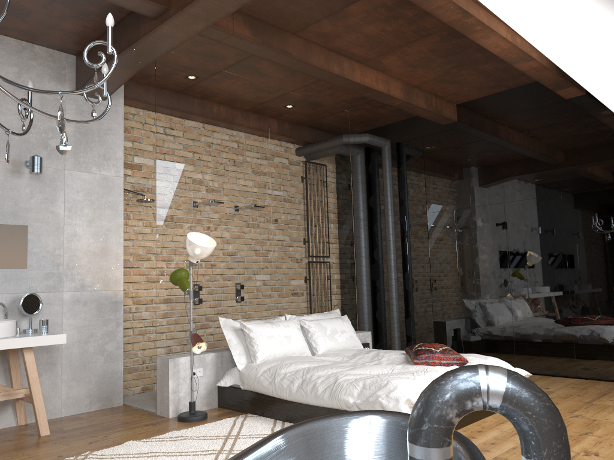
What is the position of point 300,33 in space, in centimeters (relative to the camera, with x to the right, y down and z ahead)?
(-6, -178, 483)

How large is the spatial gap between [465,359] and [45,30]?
14.8ft

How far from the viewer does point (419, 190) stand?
7.24 metres

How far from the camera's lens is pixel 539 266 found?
606 centimetres

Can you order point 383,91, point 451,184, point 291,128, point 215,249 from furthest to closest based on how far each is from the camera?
point 451,184, point 291,128, point 383,91, point 215,249

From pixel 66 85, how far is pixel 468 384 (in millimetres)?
4988

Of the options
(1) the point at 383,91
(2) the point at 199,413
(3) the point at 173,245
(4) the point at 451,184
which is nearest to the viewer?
(2) the point at 199,413

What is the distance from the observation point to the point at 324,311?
20.7 ft

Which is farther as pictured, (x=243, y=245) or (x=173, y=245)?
(x=243, y=245)

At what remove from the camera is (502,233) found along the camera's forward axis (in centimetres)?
639

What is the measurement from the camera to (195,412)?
14.8 feet

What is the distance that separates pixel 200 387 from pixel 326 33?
340cm

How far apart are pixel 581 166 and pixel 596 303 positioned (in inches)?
58.3

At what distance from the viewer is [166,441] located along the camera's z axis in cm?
379

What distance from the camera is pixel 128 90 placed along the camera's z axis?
225 inches

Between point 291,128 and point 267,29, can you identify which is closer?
point 267,29

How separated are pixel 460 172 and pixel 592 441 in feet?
12.9

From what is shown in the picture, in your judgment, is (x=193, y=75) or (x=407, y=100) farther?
(x=407, y=100)

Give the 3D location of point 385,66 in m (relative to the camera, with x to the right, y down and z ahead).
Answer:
(0.83, -1.73, 5.61)

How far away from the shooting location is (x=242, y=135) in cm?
568

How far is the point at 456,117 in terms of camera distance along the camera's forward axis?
22.6ft

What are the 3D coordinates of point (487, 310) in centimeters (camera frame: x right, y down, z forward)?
(220, 98, 647)

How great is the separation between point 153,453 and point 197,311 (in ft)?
5.61
